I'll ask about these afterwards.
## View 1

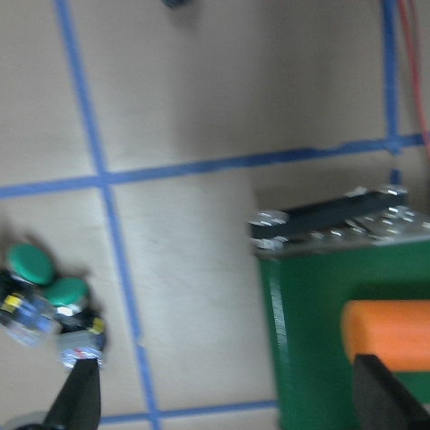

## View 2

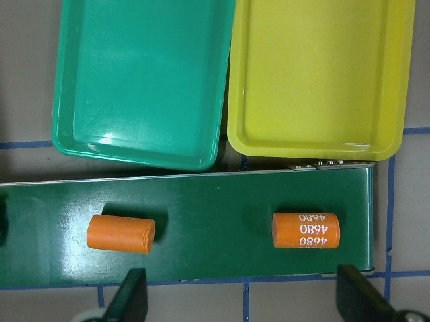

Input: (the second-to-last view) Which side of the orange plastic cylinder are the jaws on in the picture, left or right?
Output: Left.
